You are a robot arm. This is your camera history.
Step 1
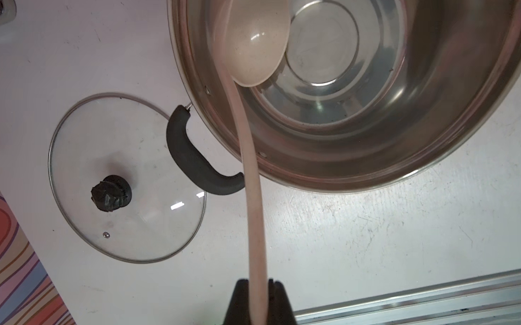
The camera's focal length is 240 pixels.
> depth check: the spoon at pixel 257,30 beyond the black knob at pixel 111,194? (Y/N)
N
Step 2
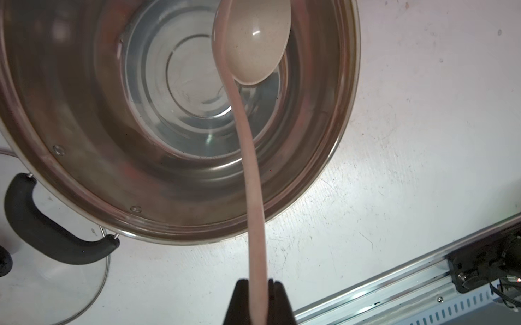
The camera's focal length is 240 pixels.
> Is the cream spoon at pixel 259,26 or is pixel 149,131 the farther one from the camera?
Pixel 149,131
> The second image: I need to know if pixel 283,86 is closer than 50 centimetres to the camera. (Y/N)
Y
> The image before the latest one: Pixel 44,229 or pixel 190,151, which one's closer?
Pixel 190,151
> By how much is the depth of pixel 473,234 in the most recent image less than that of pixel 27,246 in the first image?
8.8 centimetres
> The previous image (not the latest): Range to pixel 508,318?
33.6 centimetres
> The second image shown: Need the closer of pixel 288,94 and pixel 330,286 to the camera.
Pixel 288,94
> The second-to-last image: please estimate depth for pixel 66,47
32.0 centimetres
